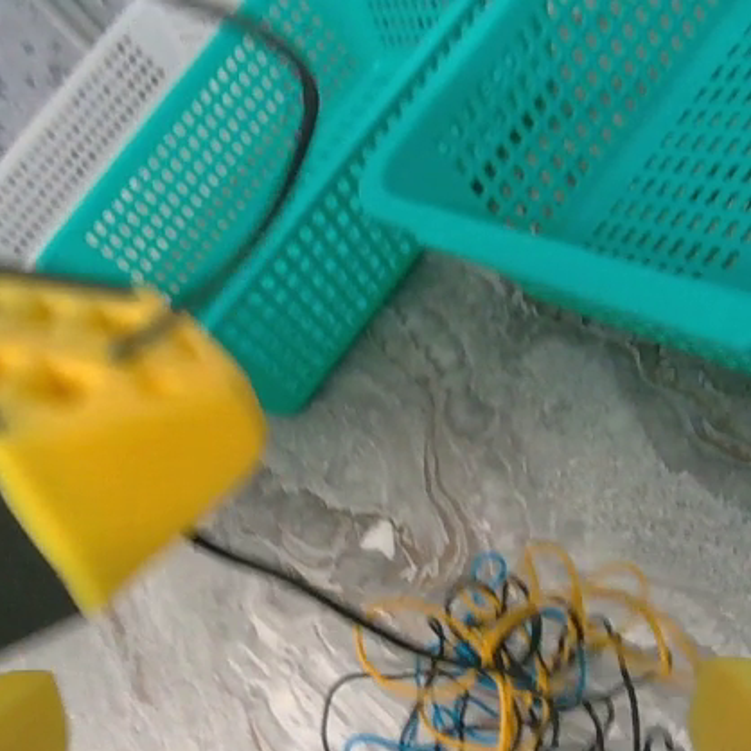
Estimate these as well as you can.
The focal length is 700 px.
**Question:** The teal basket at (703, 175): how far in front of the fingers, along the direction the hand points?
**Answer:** About 0.291 meters.

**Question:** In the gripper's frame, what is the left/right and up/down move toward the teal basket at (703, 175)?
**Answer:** Right by 0.163 meters / up by 0.040 meters.

